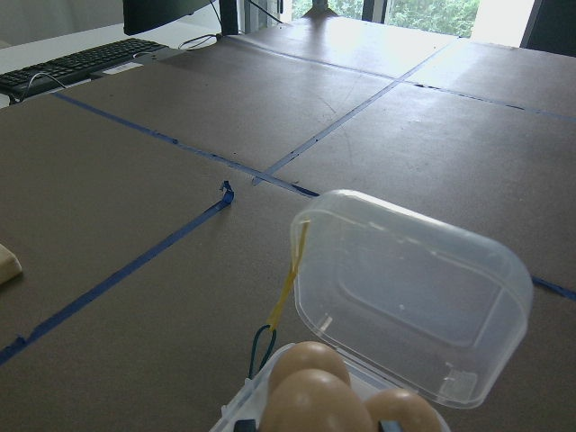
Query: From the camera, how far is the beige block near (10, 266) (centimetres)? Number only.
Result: 31.9
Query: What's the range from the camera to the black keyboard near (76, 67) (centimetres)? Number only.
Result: 97.0
